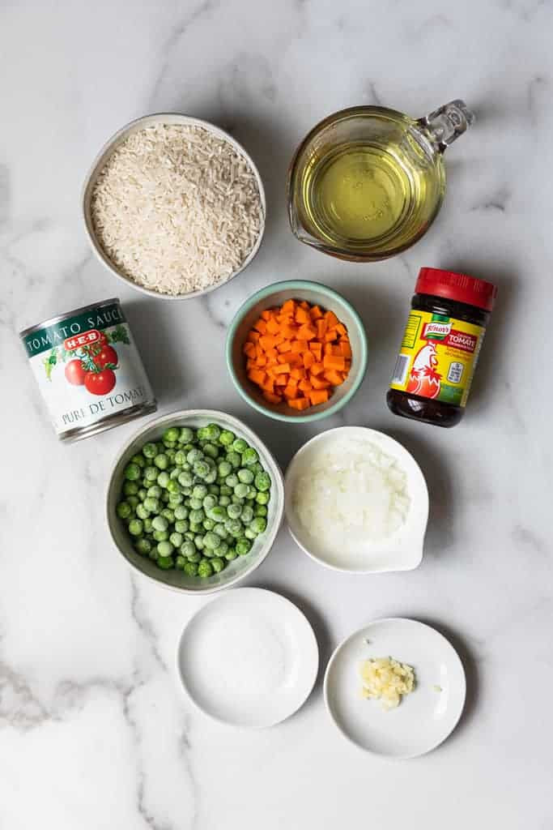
Prompt: From the camera, how far is the knorr bouillon jar in inches? Answer in a sentence.
Response: From the viewpoint of this photo, the knorr bouillon jar is 27.1 in away.

Prompt: At what distance from the camera does the white bowl with green rim near <234, 565> appear in inches? Answer in a sentence.
Response: The camera sees the white bowl with green rim near <234, 565> at a depth of 28.5 in.

Prompt: Work out how far the white ceramic bowl of rice near <173, 206> is from the camera's viewpoint. I need it in inches. Answer in a sentence.
Response: The distance between the lens and the white ceramic bowl of rice near <173, 206> is 26.9 in.

Prompt: Quick one: depth of the surface at <339, 158> in inches? Answer in a sentence.
Response: The z-distance from the camera to the surface at <339, 158> is 28.2 in.

Prompt: Tell me how far into the scene the white bowl of diced onion near <357, 502> sits, measured from the camera. I need it in inches. Answer in a sentence.
Response: The distance from the camera to the white bowl of diced onion near <357, 502> is 28.6 in.

